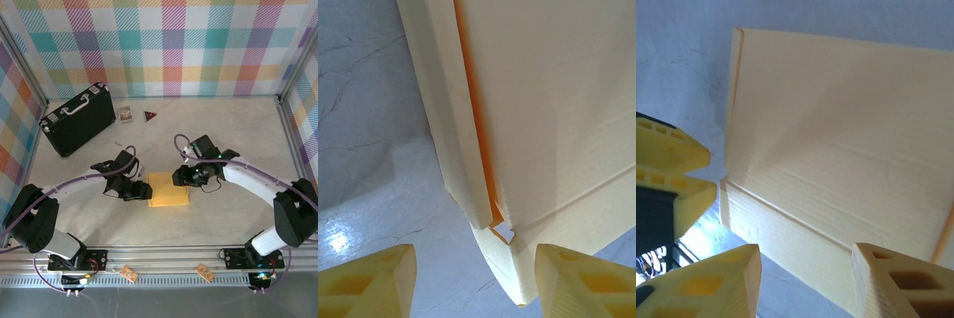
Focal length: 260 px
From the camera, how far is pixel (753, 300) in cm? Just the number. 8.4
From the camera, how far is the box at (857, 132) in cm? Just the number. 12.3
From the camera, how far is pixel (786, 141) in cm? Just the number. 15.0
